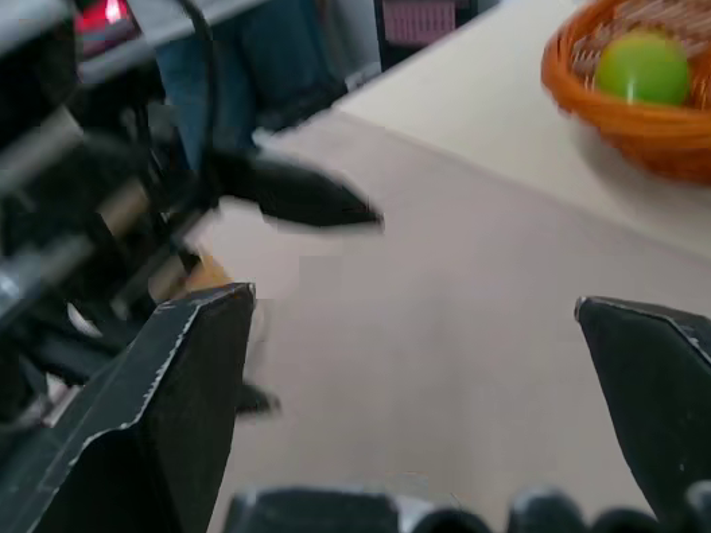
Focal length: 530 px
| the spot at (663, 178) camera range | 341mm |
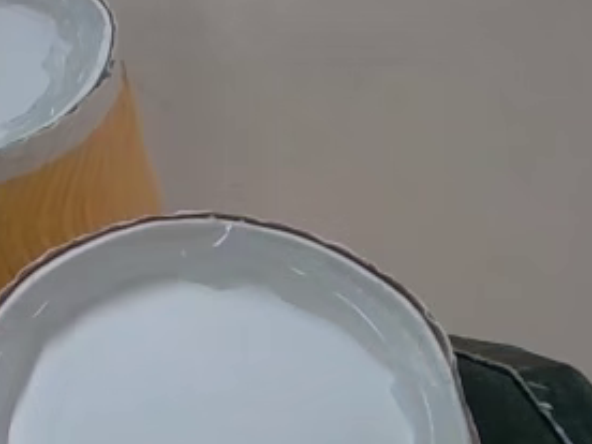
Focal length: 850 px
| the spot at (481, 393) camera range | 83mm |
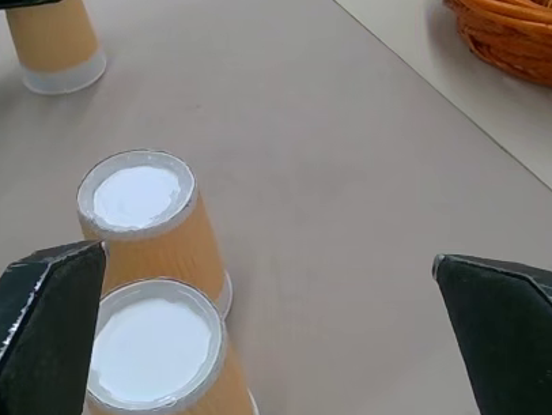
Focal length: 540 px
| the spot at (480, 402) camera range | 92mm |
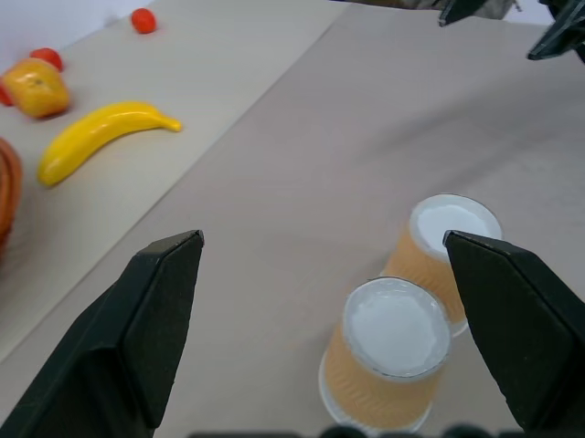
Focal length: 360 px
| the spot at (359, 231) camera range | 310mm |
